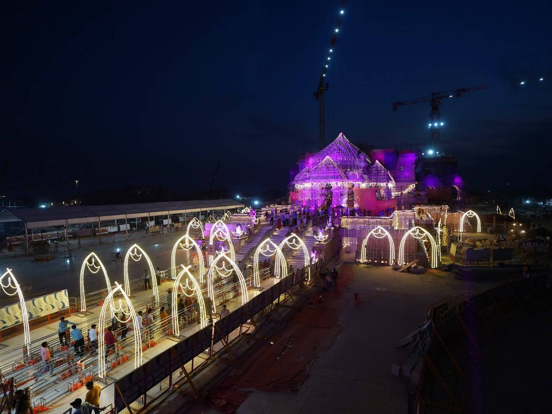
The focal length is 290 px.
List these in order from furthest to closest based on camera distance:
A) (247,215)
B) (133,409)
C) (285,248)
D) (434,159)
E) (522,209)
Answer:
1. (522,209)
2. (434,159)
3. (247,215)
4. (285,248)
5. (133,409)

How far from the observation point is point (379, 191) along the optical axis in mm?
36719

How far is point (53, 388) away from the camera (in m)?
8.40

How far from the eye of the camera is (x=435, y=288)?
16500 mm

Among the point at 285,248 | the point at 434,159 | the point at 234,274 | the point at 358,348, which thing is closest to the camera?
the point at 358,348

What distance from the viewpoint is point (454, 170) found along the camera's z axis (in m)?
53.2

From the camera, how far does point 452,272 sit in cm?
1938

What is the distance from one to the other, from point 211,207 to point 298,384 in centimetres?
3923

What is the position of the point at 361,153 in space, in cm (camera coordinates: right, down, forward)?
(1157, -723, 3978)

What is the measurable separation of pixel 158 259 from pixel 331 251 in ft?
46.6

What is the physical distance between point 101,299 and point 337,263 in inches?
604

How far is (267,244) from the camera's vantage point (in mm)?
21281

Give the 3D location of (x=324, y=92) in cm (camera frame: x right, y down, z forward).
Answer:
(1296, -3094, 7950)

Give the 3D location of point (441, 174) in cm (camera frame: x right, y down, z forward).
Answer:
(2928, -573, 5206)

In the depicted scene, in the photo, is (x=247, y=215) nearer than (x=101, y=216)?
Yes

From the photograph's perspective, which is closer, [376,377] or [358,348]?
[376,377]

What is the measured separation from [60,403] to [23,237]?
110 feet

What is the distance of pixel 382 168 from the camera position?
37031mm

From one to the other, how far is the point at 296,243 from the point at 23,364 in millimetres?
16466

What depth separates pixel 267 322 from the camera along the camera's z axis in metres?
12.7

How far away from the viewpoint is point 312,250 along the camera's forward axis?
21.5m

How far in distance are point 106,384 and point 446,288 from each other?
16443 millimetres

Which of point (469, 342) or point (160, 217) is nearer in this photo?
point (469, 342)
